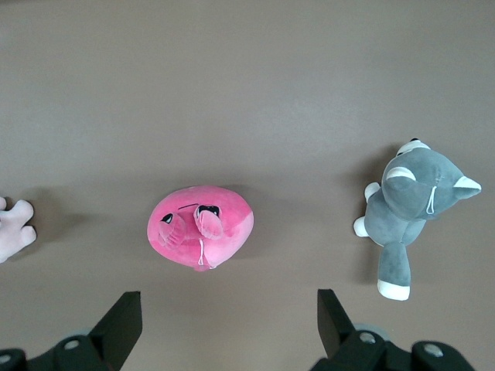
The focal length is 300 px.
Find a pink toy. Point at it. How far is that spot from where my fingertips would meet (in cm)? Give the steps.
Where the fingertips would meet: pixel (229, 295), depth ≈ 16.4 cm
Pink toy: pixel (199, 224), depth ≈ 43.8 cm
Ahead = object depth - fingertip depth = 43.8 - 16.4 = 27.4 cm
Right of the fingertips ≈ -6.2 cm
Down from the fingertips ≈ -0.5 cm
Total distance = sqrt(ahead^2 + right^2 + down^2) = sqrt(27.4^2 + (-6.2)^2 + (-0.5)^2) = 28.1 cm
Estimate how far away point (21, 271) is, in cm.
64.9
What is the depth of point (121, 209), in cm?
62.3
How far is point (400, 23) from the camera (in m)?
0.557
